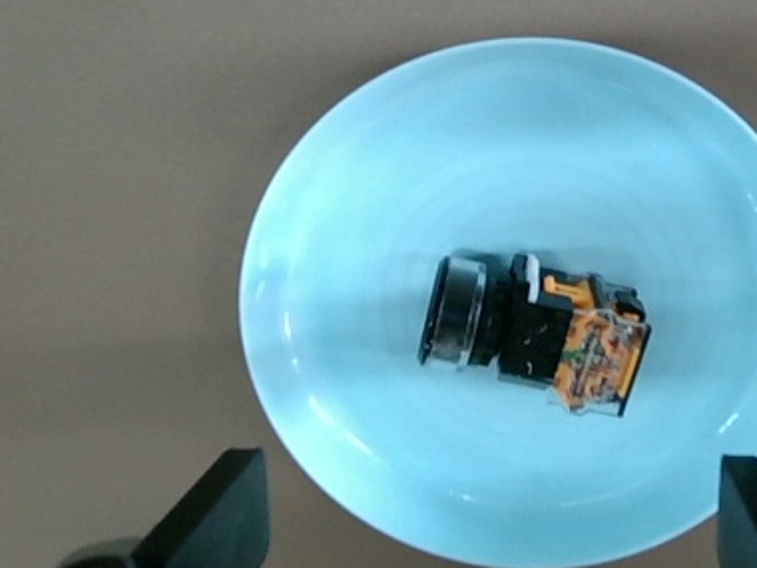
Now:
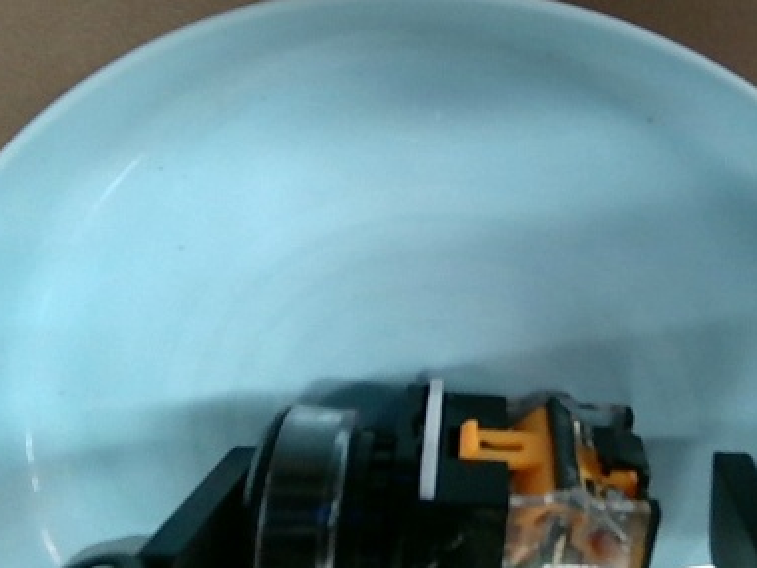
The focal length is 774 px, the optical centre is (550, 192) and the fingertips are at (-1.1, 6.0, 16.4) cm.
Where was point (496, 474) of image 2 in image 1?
[565, 301]
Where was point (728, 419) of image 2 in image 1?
[696, 296]
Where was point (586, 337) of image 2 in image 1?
[617, 242]
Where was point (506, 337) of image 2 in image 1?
[572, 236]
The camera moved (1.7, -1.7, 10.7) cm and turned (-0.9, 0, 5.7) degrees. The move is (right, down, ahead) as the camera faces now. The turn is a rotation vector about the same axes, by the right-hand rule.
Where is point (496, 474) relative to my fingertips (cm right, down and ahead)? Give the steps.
In image 1: (565, 301)
Lens distortion: small
Without the rotation = (565, 301) rotated by (0.9, 0, -5.7) degrees = (575, 287)
Parallax in y = 287 - 474 = -187 px
Pixels from centre = 287 - 192 = 95 px
Depth = (focal length × move down - pixels from centre × move ahead) / parallax = (774 × (-1.7) - 95 × 10.7) / (-187) = (-1315.8 - 1016.5) / (-187) = -2332.3 / (-187) = 12.5 cm
Right of the camera = (x - centre x) × depth / focal length = (496 - 550) × 12.5 / 774 = -0.9 cm
Down from the camera = (y - centre y) × depth / focal length = (474 - 192) × 12.5 / 774 = 4.6 cm
Offset = (right, down, depth) - fingertips = (-0.9, 4.6, 12.5) - (-1.1, 6.0, 16.4) = (0.2, -1.4, -3.9) cm
Would closing now pinch that exact spot? no
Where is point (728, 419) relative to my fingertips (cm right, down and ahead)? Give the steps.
In image 1: (696, 296)
Lens distortion: small
Without the rotation = (696, 296) rotated by (0.9, 0, -5.7) degrees = (705, 269)
Parallax in y = 269 - 419 = -150 px
Pixels from centre = 269 - 192 = 77 px
Depth = (focal length × move down - pixels from centre × move ahead) / parallax = (774 × (-1.7) - 77 × 10.7) / (-150) = (-1315.8 - 823.9) / (-150) = -2139.7 / (-150) = 14.3 cm
Right of the camera = (x - centre x) × depth / focal length = (728 - 550) × 14.3 / 774 = 3.3 cm
Down from the camera = (y - centre y) × depth / focal length = (419 - 192) × 14.3 / 774 = 4.2 cm
Offset = (right, down, depth) - fingertips = (3.3, 4.2, 14.3) - (-1.1, 6.0, 16.4) = (4.4, -1.8, -2.1) cm
Would closing now pinch that exact spot? no
